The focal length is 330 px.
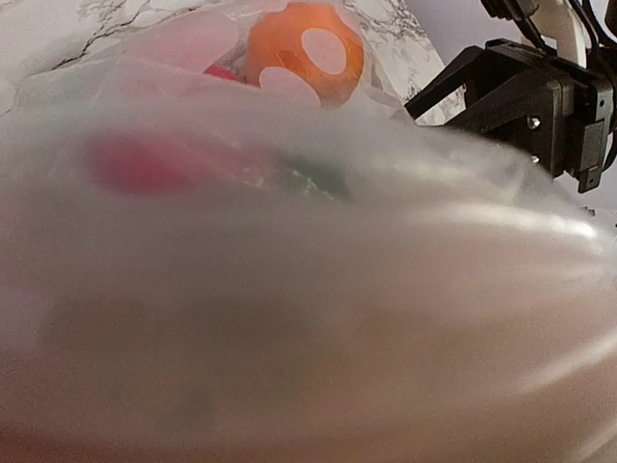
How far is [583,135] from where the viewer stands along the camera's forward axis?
0.365ft

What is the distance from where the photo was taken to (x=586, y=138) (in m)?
0.112

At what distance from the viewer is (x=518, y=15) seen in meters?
0.106

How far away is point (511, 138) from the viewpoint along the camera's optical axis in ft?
0.471

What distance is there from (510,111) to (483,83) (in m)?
0.052

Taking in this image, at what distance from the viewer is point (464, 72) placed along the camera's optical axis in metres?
0.157

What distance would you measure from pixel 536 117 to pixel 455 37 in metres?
0.437

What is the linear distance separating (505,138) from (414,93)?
0.777 feet

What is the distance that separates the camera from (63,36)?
0.118 metres

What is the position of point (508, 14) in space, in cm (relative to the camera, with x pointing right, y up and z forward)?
(9.2, 10.6, 11.0)

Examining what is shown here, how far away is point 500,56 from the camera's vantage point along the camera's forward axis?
5.42 inches

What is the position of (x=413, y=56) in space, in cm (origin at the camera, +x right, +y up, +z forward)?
(13.2, 24.4, 37.8)

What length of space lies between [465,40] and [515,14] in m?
0.422

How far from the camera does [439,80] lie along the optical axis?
0.165 m

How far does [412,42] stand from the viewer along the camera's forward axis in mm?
387

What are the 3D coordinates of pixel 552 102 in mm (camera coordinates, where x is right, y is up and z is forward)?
(105, 60, 109)
